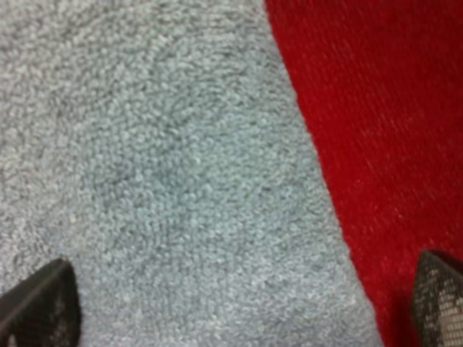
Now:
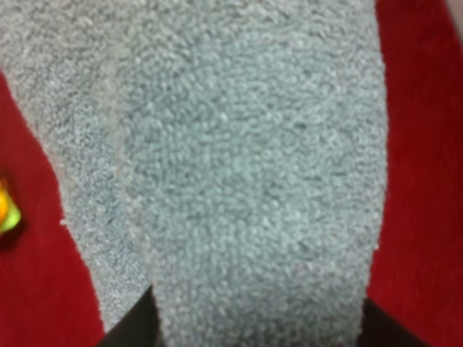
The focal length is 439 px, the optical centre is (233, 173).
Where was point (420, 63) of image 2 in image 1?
out of view
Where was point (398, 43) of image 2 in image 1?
out of view
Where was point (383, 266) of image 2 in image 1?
out of view
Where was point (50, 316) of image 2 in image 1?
out of view
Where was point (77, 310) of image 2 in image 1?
out of view
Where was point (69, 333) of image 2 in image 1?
out of view
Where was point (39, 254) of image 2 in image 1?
out of view
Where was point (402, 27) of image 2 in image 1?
out of view
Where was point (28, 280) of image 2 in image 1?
out of view
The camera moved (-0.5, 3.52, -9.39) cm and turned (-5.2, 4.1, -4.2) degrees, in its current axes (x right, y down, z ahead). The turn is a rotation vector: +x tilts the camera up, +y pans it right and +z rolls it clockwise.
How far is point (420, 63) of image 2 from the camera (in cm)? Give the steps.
In image 1: out of view, so can't triangulate
Depth ~ 26.1 cm
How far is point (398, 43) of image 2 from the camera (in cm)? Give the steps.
In image 1: out of view, so can't triangulate
Depth ~ 25.8 cm
